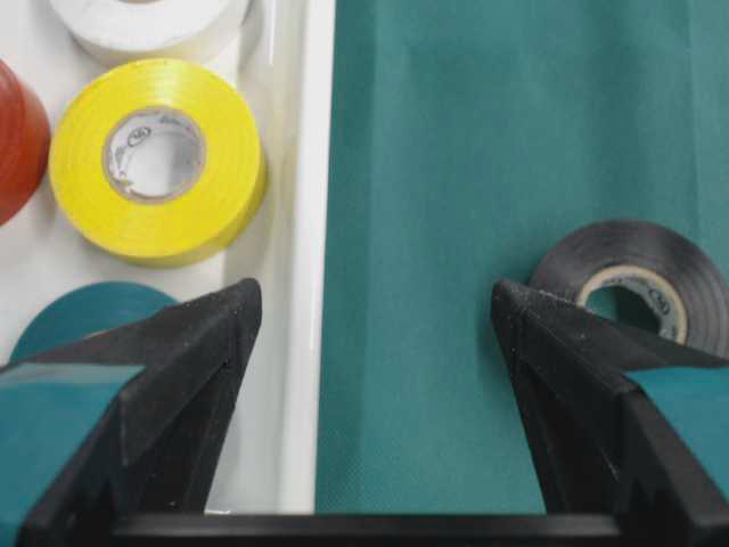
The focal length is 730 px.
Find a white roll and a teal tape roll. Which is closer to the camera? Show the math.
White roll: pixel (120, 31), depth ≈ 26.8 cm
Teal tape roll: pixel (103, 307), depth ≈ 24.3 cm
Comparison: 24.3 < 26.8
Closer to the camera: teal tape roll
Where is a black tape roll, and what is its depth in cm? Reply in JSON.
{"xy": [641, 256], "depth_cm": 24.4}
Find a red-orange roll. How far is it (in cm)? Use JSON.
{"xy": [24, 120], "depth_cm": 26.0}
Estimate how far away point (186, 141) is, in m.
0.273
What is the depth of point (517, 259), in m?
0.265
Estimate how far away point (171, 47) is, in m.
0.268
